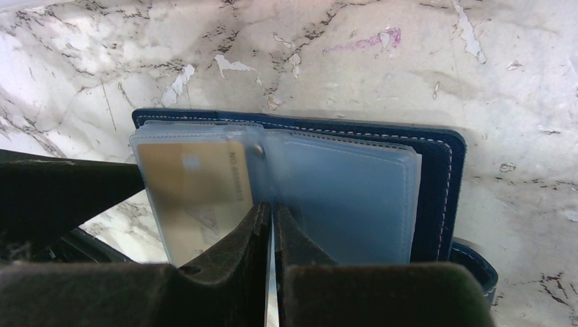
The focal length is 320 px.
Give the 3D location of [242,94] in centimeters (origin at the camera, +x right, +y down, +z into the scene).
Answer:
(-2.0, -3.0, 13.7)

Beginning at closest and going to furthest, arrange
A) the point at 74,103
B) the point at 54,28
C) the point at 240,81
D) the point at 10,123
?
the point at 240,81 → the point at 54,28 → the point at 74,103 → the point at 10,123

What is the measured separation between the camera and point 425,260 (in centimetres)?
11.4

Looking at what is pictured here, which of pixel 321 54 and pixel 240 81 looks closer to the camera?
pixel 321 54

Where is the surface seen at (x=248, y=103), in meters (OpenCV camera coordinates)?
(-0.017, -0.026, 0.137)

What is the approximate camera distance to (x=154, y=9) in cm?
14.2

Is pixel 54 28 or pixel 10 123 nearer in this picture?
pixel 54 28

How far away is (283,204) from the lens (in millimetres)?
136

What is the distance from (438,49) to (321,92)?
0.134 ft

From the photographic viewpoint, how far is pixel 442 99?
0.100 meters

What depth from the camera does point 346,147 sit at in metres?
0.109

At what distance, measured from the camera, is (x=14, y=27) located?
8.10 inches

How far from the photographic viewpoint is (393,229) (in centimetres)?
10.8

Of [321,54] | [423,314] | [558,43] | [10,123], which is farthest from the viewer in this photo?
[10,123]

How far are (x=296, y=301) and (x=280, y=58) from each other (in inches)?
4.14

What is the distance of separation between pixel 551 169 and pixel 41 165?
0.609ft

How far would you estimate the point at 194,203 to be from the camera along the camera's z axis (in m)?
0.154

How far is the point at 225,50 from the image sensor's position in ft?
0.434

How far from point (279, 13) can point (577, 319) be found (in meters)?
0.146

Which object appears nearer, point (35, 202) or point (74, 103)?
point (35, 202)

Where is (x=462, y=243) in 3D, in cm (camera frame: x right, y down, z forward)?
(6.3, 2.9, 11.5)

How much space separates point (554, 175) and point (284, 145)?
0.086m

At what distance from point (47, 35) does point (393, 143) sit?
21.4cm
